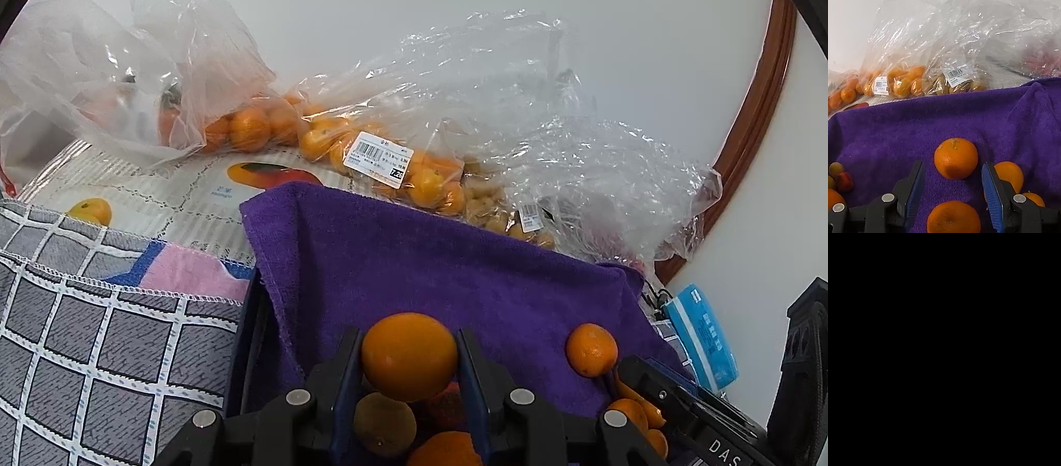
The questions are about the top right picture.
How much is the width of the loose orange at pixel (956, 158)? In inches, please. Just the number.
1.7
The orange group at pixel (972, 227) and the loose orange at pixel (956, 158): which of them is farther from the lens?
loose orange
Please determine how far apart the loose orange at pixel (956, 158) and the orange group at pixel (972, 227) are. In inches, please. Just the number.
2.5
